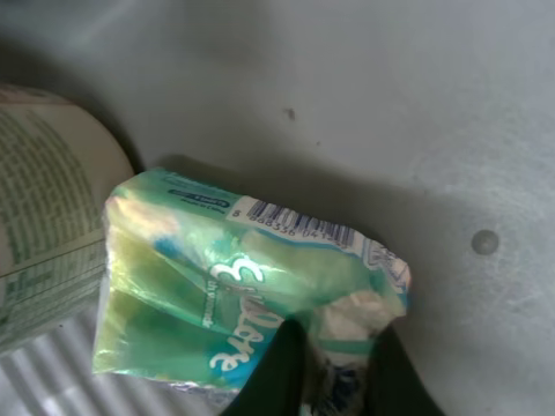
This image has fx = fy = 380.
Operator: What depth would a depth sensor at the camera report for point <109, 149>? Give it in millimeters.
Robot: 105 millimeters
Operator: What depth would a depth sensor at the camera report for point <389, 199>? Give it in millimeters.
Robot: 99 millimeters
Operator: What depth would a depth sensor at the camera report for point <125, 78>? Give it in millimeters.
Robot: 112 millimeters
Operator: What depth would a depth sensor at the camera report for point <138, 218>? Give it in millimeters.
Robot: 91 millimeters
